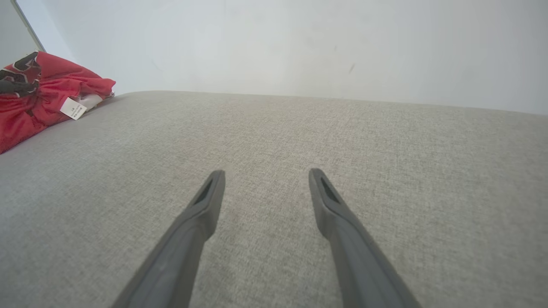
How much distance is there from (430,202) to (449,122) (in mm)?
115

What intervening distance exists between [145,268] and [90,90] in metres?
0.42

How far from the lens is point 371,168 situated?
135 millimetres

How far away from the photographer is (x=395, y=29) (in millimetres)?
327

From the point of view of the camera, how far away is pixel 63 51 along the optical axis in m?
0.85

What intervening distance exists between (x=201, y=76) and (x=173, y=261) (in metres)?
0.59

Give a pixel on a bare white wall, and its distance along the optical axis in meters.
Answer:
(299, 43), 0.409 meters

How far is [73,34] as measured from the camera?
761 millimetres

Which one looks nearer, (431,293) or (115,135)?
(431,293)

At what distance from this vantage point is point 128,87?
0.78 m

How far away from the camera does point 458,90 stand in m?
0.33

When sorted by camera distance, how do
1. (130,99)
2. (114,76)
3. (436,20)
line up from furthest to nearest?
(114,76), (130,99), (436,20)

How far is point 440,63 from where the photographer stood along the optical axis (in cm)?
32.4

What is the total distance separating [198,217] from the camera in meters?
0.08

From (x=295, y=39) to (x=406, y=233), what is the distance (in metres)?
0.41

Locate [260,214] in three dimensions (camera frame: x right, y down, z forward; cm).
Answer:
(-0.6, 3.4, 11.6)

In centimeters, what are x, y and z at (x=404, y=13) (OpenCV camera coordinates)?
(20.5, -21.7, 31.1)

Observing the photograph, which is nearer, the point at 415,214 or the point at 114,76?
the point at 415,214
